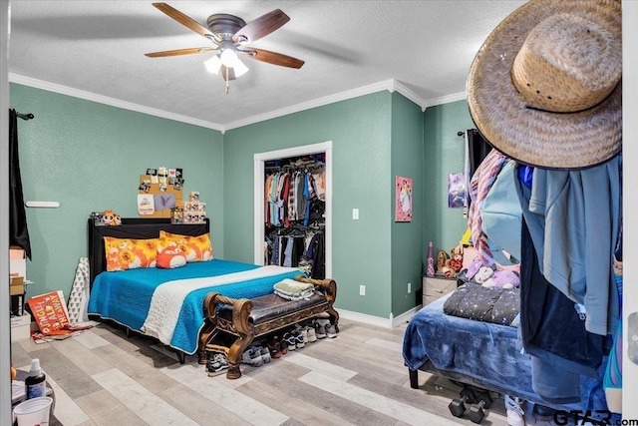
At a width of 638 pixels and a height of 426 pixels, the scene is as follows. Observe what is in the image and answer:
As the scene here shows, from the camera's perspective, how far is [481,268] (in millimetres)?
3398

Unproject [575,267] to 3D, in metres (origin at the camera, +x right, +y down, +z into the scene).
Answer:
(0.59, 0.13, 0.82)

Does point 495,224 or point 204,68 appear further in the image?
point 204,68

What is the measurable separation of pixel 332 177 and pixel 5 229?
3661 mm

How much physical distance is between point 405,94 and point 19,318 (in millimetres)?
4381

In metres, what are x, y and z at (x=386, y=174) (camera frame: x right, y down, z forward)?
(0.70, -0.41, 3.73)

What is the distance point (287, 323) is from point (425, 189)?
2.42 m

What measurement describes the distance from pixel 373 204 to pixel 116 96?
3.17 metres

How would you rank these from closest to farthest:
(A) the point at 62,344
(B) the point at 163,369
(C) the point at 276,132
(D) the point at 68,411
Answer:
1. (D) the point at 68,411
2. (B) the point at 163,369
3. (A) the point at 62,344
4. (C) the point at 276,132

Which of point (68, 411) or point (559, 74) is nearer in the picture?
point (559, 74)

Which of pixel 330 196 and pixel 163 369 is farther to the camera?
pixel 330 196

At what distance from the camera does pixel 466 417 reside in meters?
2.05

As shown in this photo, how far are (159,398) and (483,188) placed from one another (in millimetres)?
2344

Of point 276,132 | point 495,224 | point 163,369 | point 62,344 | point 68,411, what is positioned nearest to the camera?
point 495,224

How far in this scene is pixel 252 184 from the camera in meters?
4.96

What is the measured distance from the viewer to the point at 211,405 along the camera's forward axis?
222 cm

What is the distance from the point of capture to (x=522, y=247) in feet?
3.12

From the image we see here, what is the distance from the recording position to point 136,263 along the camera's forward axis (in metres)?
3.87

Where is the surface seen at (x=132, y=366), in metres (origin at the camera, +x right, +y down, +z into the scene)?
(-1.45, 1.19, 2.77)

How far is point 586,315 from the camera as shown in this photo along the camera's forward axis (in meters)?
0.81

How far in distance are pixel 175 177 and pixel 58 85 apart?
5.15ft

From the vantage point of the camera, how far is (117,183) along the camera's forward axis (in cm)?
423

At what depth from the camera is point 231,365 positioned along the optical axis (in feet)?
8.57
